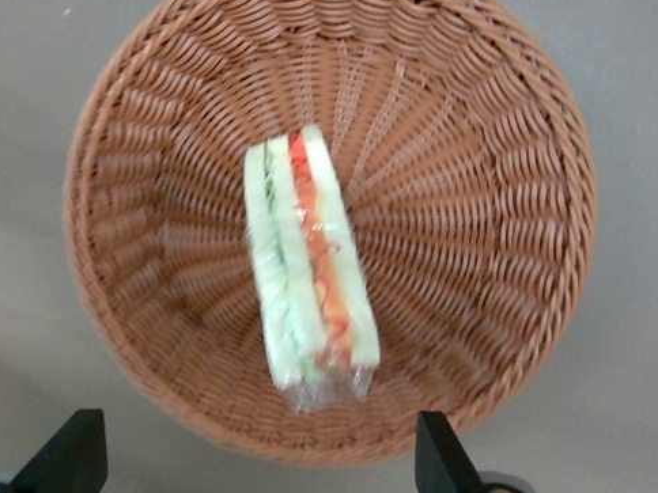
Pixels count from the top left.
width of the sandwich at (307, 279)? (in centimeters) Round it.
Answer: 5 centimeters wide.
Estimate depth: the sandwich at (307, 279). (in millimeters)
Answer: Roughly 253 millimeters.
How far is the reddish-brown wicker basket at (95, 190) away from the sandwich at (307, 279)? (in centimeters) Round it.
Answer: My estimate is 14 centimeters.
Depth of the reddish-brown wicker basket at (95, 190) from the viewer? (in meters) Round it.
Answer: Looks like 0.31 meters.
